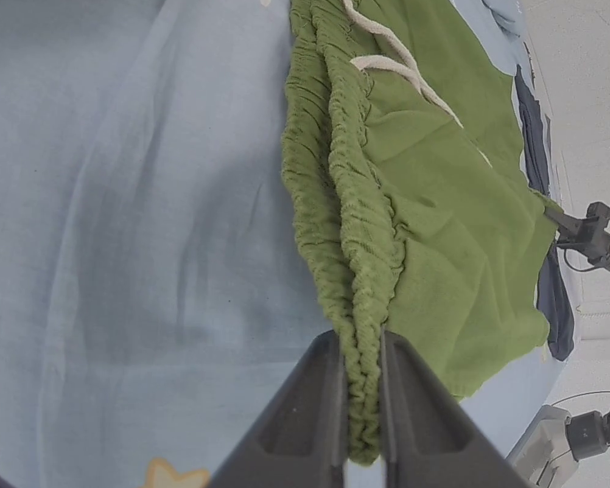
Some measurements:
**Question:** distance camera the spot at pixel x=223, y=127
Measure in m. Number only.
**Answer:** 0.130

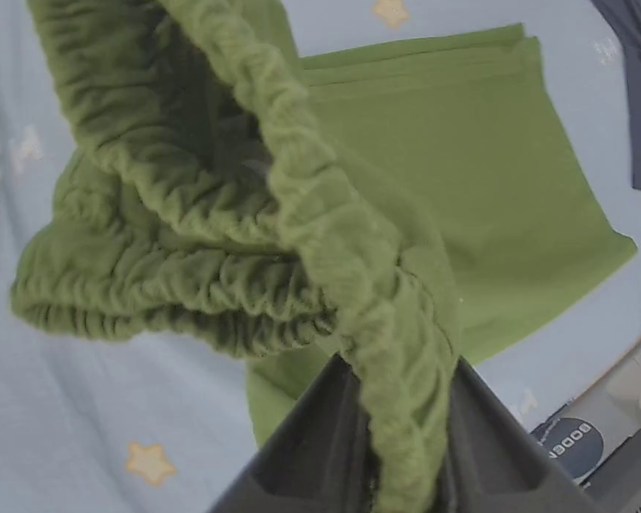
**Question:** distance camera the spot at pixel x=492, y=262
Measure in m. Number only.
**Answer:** 0.302

